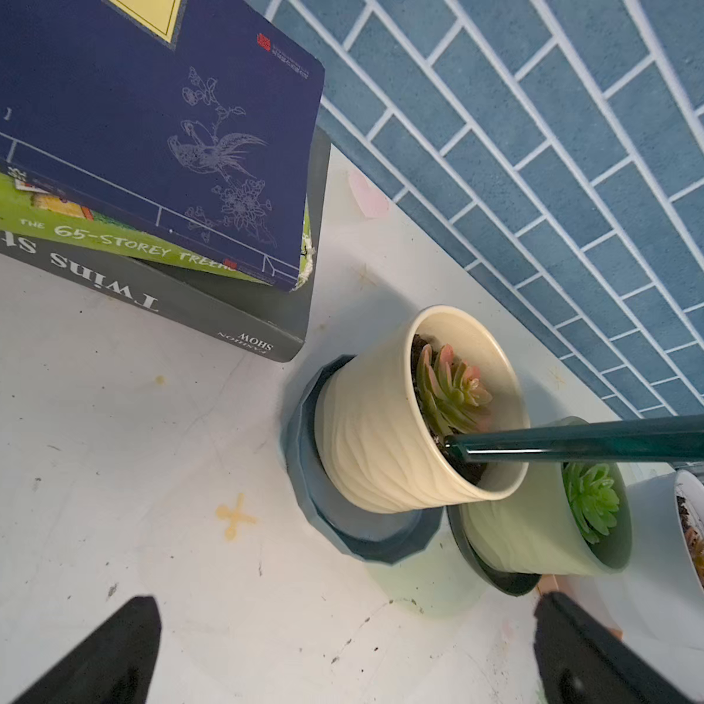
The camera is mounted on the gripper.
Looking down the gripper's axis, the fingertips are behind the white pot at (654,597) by 128 millimeters.
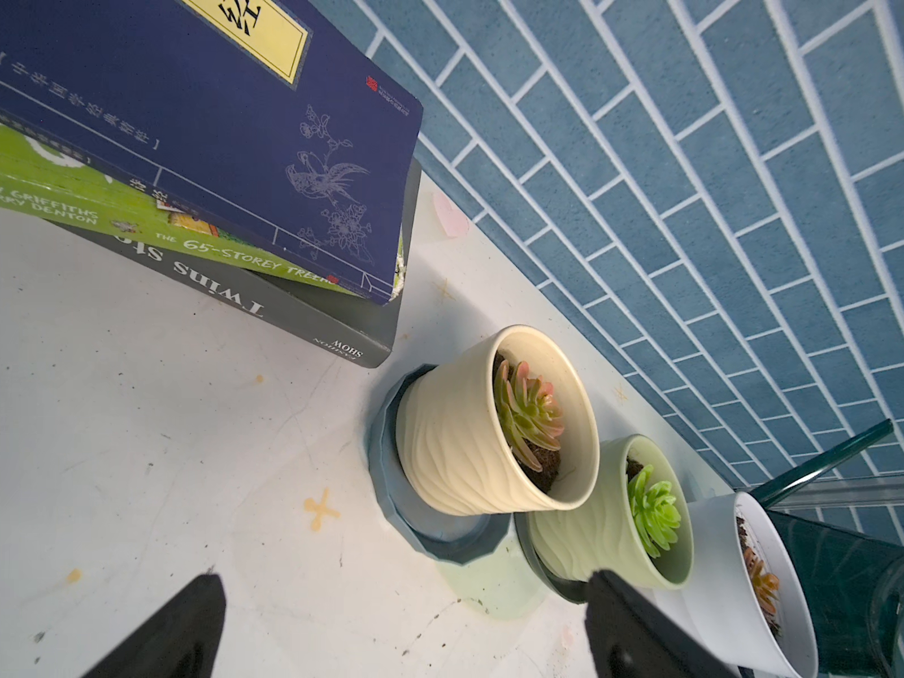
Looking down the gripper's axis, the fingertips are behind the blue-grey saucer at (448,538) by 125 millimeters.
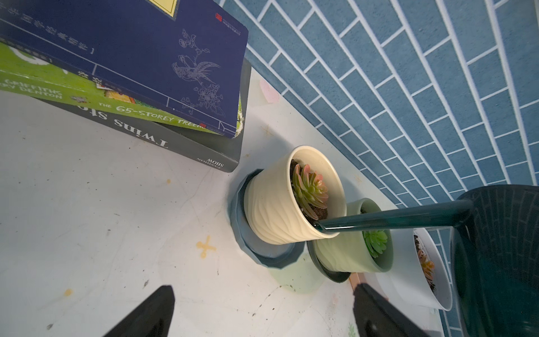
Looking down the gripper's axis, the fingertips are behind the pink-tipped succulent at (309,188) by 130 millimeters.
